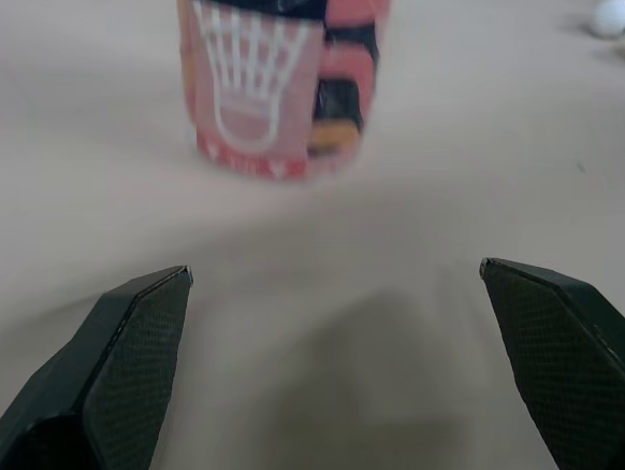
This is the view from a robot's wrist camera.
Q: Is the upright tube seen at 280,81 less than 70 mm out from the lens? Answer yes or no.
A: no
Q: How far away from the viewer does pixel 141,339 sit?
A: Maybe 73 mm.
Q: Checking: how far is pixel 337,421 from the upright tube seen at 280,81?
A: They're about 93 mm apart.
Q: Which is more close to camera, pixel 317,70 or pixel 317,388?
A: Pixel 317,388.
Q: How far into the scene is pixel 456,330, counting from the camera?
A: About 106 mm.
